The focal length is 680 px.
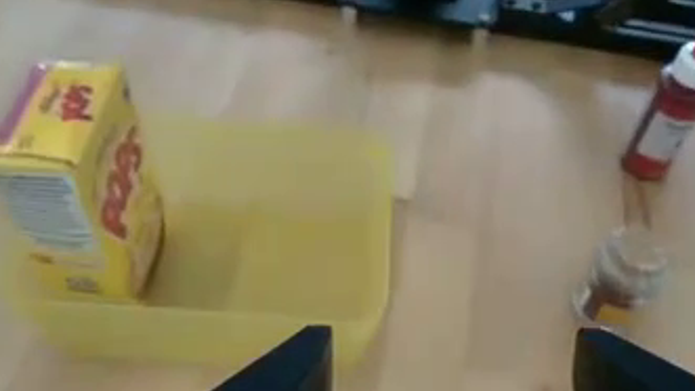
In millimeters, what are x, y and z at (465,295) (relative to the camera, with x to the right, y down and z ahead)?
(70, 60, 398)

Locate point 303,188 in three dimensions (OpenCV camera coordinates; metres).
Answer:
(-0.026, -0.004, 0.418)

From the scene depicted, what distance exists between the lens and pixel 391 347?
0.375 metres

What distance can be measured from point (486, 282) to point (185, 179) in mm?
192

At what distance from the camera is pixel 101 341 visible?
34.8 cm

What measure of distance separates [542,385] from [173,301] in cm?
21.2

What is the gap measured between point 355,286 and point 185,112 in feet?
0.607

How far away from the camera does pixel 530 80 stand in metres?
0.526

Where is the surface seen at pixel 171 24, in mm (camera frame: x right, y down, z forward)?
(-137, -133, 550)

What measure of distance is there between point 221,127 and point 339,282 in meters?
0.111

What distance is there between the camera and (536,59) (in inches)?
21.30

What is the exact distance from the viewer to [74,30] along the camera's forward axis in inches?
21.29

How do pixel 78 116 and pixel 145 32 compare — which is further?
pixel 145 32

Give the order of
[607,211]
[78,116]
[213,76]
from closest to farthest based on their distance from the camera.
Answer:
1. [78,116]
2. [607,211]
3. [213,76]

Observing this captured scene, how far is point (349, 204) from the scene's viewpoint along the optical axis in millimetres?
426

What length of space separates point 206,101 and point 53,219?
20.5 centimetres

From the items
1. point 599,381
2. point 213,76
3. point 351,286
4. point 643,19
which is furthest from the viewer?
point 643,19

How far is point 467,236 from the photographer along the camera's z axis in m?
0.426

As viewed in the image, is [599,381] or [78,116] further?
[78,116]

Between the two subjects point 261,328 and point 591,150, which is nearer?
point 261,328

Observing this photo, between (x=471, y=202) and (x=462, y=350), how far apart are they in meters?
0.109

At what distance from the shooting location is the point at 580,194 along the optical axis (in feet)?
1.483

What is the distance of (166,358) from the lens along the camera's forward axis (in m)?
0.362
